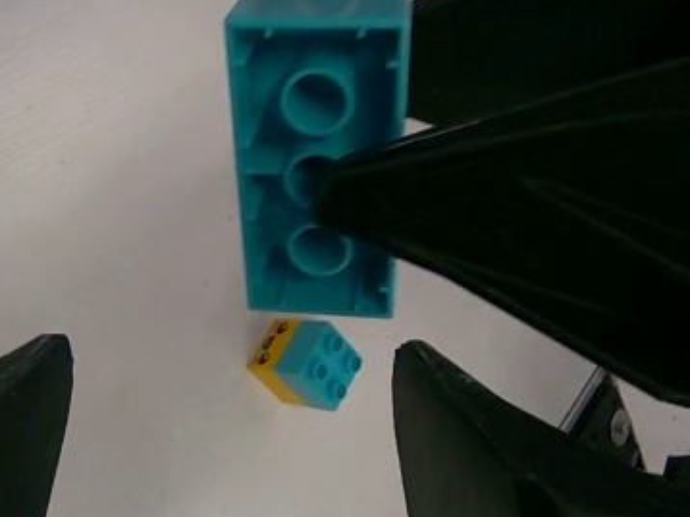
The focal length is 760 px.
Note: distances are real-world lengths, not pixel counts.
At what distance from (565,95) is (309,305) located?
6.4 cm

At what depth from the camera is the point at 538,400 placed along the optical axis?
1.845 feet

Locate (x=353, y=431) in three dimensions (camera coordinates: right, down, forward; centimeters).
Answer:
(0.4, 9.7, 42.5)

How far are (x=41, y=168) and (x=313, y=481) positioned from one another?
216mm

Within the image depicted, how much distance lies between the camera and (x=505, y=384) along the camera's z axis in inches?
20.96

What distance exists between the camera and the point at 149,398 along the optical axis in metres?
0.332

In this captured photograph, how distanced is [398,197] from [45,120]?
21.8cm

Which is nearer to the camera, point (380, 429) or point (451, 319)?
point (380, 429)

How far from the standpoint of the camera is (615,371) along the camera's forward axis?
0.147 m

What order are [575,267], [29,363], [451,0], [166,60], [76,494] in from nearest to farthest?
[29,363] < [575,267] < [451,0] < [76,494] < [166,60]

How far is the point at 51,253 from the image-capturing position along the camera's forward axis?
0.987 ft

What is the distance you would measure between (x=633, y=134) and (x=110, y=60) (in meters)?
0.258

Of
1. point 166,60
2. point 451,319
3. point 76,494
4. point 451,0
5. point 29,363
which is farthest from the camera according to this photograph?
point 451,319

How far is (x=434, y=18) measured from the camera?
0.169 meters

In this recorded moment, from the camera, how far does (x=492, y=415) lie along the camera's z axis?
105mm

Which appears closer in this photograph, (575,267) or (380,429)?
(575,267)

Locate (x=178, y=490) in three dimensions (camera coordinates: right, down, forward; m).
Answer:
(-0.077, 0.108, 0.342)

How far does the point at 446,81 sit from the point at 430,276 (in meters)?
0.303

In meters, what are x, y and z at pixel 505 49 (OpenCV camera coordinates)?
(0.036, -0.047, 0.174)

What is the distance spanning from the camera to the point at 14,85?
0.292m

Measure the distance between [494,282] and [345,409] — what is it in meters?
0.291

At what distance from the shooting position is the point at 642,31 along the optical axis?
173 millimetres

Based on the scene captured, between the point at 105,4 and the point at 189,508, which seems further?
the point at 189,508
